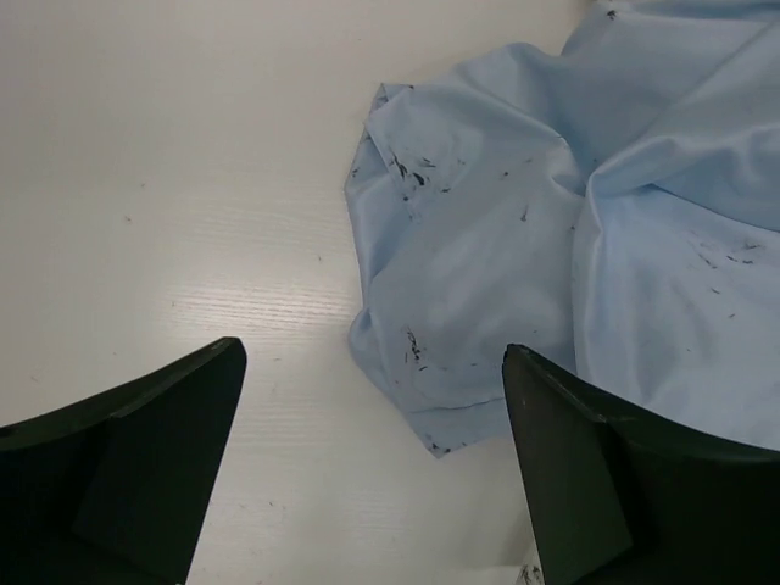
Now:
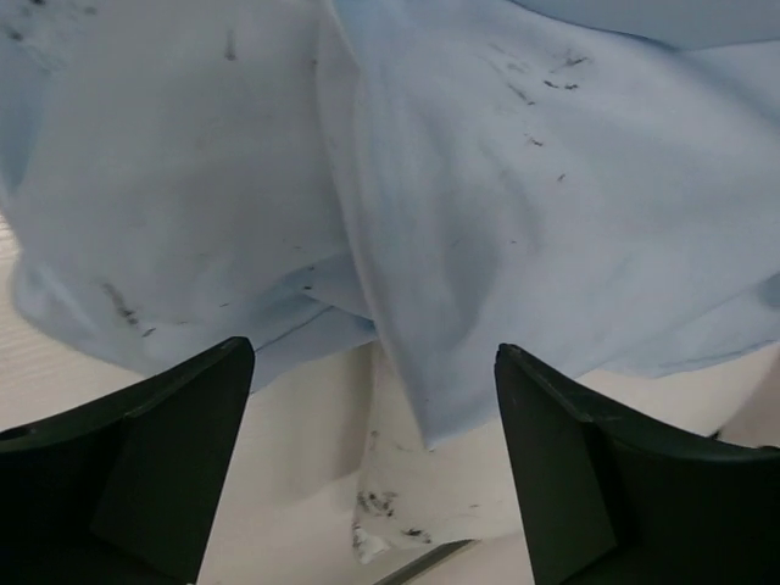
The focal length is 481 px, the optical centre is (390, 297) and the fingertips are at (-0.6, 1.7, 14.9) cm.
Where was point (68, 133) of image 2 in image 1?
[415, 249]
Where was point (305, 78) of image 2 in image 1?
[565, 236]
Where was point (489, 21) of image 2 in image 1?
[690, 218]
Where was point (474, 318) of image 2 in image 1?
[651, 395]
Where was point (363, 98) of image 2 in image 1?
[600, 248]
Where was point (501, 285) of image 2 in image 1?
[675, 377]
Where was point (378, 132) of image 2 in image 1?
[605, 268]
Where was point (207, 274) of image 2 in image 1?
[472, 340]
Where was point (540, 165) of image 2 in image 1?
[716, 305]
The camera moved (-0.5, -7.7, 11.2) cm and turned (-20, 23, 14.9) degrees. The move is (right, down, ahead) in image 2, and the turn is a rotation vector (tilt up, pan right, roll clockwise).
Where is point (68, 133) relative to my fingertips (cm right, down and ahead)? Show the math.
Match in image 1: (415, 249)
Lens distortion: small
With the camera's turn undone = (415, 249) rotated by (20, -23, -14.9) degrees = (165, 77)
Shift in x = 165 - 68 = 97 px
Pixels from centre = 165 - 390 = -225 px
Depth = (focal length · move right - pixels from centre · move ahead) / shift = (481 · (-0.5) - (-225) · 11.2) / 97 = (-240.5 - (-2520)) / 97 = 2279.5 / 97 = 23.5 cm
Right of the camera ≈ -15.9 cm
Down from the camera ≈ -8.1 cm
Offset = (right, down, depth) - fingertips = (-15.9, -8.1, 23.5) - (-0.6, 1.7, 14.9) = (-15.3, -9.8, 8.6) cm
Between the fingers? no
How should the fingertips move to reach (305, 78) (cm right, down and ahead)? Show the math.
Match in image 1: (565, 236)
Lens distortion: small
With the camera's turn undone = (565, 236) rotated by (20, -23, -14.9) degrees = (328, 36)
Shift in y = 36 - 78 = -42 px
Pixels from centre = 36 - 297 = -261 px
Depth = (focal length · move down - pixels from centre · move ahead) / shift = (481 · (-7.7) - (-261) · 11.2) / (-42) = (-3703.7 - (-2923.2)) / (-42) = -780.5 / (-42) = 18.6 cm
Right of the camera = (x - centre x) · depth / focal length = (305 - 390) · 18.6 / 481 = -3.3 cm
Down from the camera = (y - centre y) · depth / focal length = (78 - 297) · 18.6 / 481 = -8.5 cm
Offset = (right, down, depth) - fingertips = (-3.3, -8.5, 18.6) - (-0.6, 1.7, 14.9) = (-2.7, -10.2, 3.7) cm
Between the fingers? no
